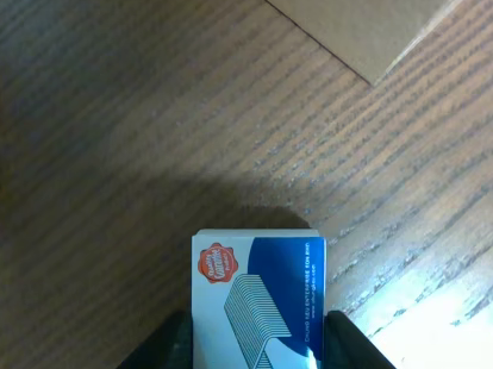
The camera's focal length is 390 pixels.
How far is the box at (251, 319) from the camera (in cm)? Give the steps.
Real span ≈ 2.8 cm
Endpoints: (193, 319), (323, 319)
Apparent span = 323 − 193 = 130 px
Depth = focal length × real span ÷ apparent span = 390 × 2.8 ÷ 130 = 8.4 cm
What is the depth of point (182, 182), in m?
0.10
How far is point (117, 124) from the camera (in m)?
0.10
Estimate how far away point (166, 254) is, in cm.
10.2
